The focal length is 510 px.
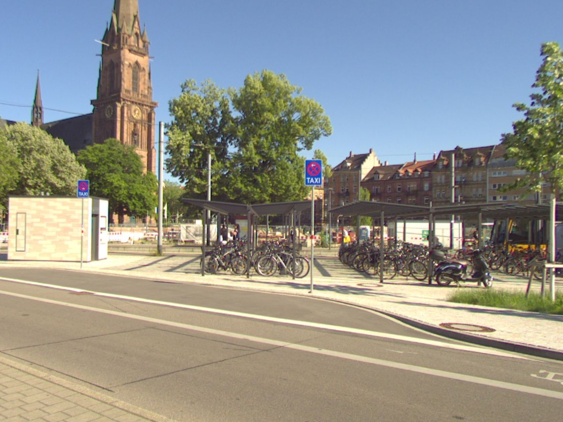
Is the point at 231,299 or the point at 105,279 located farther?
the point at 105,279

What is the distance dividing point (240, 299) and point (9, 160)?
6260cm

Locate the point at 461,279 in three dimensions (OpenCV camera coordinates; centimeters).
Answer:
(534, 198, 1603)

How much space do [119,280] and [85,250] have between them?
291 inches

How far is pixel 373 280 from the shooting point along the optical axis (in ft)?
57.8

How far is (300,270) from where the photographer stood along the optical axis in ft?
56.2

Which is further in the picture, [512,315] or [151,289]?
[151,289]

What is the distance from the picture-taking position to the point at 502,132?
499 inches

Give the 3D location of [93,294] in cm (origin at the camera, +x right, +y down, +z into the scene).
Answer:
(-458, 199, 1185)

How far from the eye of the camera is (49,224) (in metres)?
21.1

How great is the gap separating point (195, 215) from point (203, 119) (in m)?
12.0

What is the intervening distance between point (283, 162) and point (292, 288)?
45.5 meters

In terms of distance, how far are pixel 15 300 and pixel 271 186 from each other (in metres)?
47.5

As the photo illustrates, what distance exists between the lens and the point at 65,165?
70.7 meters

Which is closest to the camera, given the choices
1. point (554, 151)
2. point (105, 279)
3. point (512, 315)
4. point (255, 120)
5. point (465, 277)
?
point (512, 315)

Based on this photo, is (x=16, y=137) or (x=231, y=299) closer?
(x=231, y=299)

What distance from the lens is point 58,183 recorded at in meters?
67.8

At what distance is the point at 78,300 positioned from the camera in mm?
10473

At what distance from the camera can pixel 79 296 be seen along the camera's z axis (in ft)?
36.4

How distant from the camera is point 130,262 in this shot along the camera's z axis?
23.2 m

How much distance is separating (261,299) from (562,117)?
756 centimetres

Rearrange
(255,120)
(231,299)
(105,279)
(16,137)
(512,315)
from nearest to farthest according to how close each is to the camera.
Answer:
(512,315)
(231,299)
(105,279)
(255,120)
(16,137)

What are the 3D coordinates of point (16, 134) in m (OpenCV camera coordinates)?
(-38.38, -10.86, 69.04)
